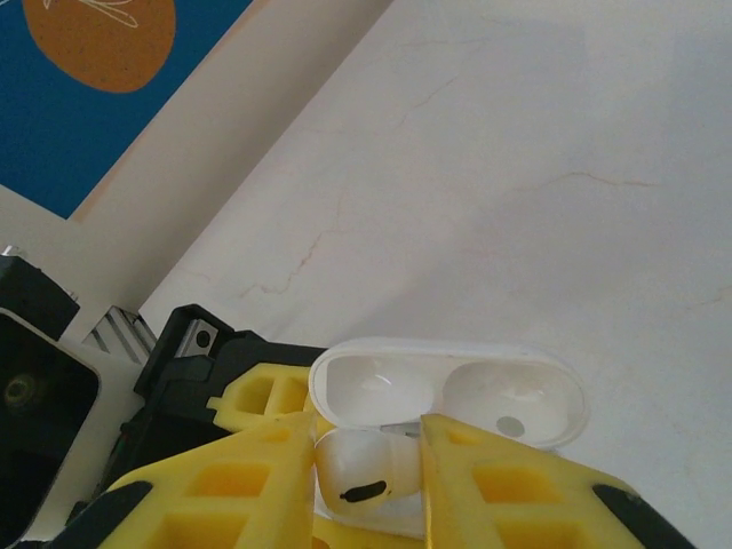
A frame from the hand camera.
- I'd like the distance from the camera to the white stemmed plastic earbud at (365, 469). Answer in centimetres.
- 8.3 cm
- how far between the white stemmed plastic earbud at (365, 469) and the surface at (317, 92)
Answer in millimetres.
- 658 mm
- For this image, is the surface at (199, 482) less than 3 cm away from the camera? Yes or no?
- no
